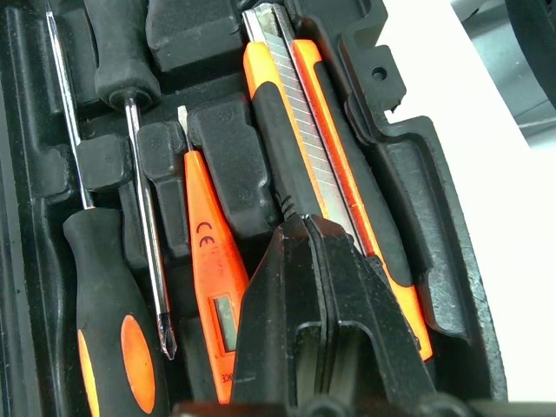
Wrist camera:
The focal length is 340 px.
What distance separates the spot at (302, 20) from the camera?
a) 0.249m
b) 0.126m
b

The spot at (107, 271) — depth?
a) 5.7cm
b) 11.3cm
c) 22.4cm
b

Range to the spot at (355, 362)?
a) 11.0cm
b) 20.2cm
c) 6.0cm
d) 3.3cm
c

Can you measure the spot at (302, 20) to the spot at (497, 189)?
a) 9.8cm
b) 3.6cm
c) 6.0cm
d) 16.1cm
a

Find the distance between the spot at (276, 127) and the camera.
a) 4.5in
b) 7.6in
a

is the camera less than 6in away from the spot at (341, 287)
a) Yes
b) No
a

